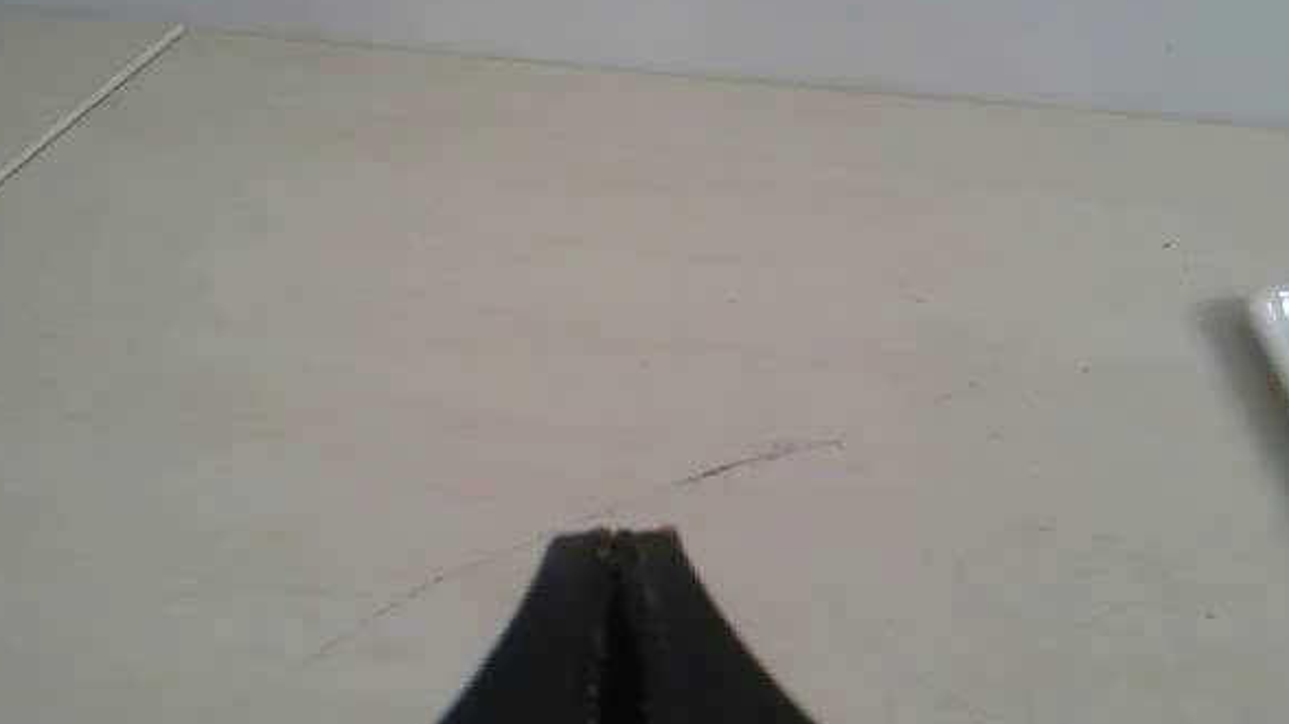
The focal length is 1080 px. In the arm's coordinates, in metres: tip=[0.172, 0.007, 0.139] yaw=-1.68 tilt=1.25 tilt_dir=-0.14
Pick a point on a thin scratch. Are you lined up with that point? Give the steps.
Thin scratch: at (757, 459)
Where the gripper would land if it went straight down: below the image
Gap right in the image ~ 0.072 m
Gap up in the image ~ 0.200 m
Image right, in the arm's axes = (cos(yaw), sin(yaw)) = (cos(-1.68), sin(-1.68)) = (-0.109, -0.994)
Image up, in the arm's axes = (-sin(yaw), cos(yaw)) = (0.994, -0.109)
Move = gap right * image right + gap up * image up = 0.072 * (-0.109, -0.994) + 0.200 * (0.994, -0.109) = (0.191, -0.093) m
New position = tip + move = (0.172, 0.007) + (0.191, -0.093) = (0.363, -0.086) m
Distance to move = sqrt(0.191**2 + (-0.093)**2) = 0.212 m
Lined up (within 0.02 m)? 0.212 >= 0.02, so no
